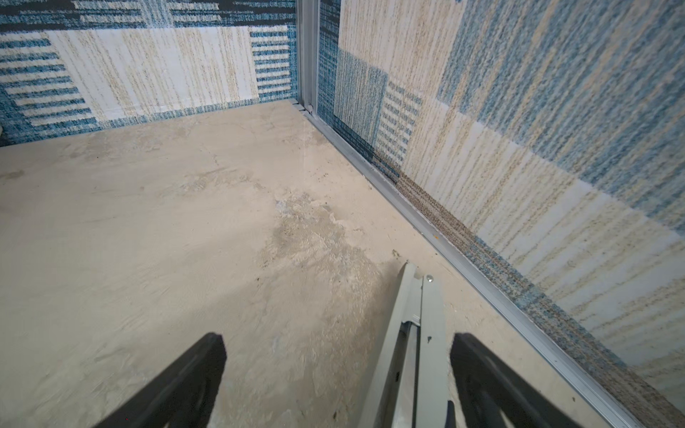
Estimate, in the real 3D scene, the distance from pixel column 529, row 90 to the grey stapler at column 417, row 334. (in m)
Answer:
Approx. 0.207 m
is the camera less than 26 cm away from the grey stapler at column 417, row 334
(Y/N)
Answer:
Y
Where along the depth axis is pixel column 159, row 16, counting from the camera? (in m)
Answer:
Approx. 0.328 m
